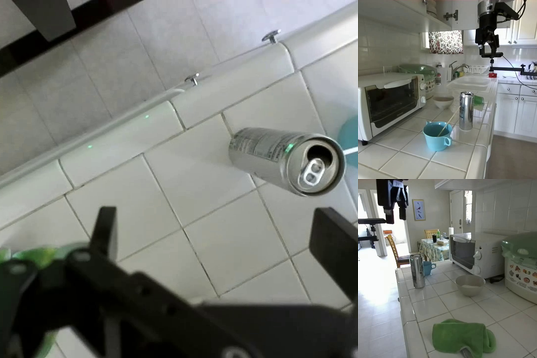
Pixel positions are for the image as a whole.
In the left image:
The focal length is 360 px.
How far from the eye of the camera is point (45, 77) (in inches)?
50.36

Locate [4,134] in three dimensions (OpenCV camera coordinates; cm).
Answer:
(-64.0, -16.3, 128.6)

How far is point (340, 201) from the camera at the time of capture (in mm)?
511

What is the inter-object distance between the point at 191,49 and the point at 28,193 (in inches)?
42.74

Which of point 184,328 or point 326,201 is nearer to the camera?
point 184,328

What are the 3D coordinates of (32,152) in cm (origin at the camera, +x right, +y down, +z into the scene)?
(-54.8, -9.8, 132.0)

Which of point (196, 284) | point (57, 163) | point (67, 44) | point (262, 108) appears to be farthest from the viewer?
point (67, 44)

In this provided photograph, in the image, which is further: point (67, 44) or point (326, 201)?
point (67, 44)

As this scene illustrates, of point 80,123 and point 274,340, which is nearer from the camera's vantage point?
point 274,340

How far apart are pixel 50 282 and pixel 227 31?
4.659 ft

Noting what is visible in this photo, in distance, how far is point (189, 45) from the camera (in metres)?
1.365

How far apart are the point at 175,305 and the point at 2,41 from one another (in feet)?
4.563

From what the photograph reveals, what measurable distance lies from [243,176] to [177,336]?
41.4cm

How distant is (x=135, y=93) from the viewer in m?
1.358

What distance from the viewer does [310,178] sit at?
327mm

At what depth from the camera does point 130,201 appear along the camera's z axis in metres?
0.460

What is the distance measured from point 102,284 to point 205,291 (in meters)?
0.429

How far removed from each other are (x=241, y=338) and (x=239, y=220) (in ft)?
1.371

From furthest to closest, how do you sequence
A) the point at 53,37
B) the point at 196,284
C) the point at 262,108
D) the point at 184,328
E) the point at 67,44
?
the point at 67,44 → the point at 53,37 → the point at 196,284 → the point at 262,108 → the point at 184,328

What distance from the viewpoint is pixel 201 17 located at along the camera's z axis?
135.6 centimetres

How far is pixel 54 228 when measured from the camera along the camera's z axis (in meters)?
0.449

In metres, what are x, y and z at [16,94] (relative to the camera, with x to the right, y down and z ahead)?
(-0.586, -0.304, 1.269)

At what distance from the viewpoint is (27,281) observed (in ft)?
0.324
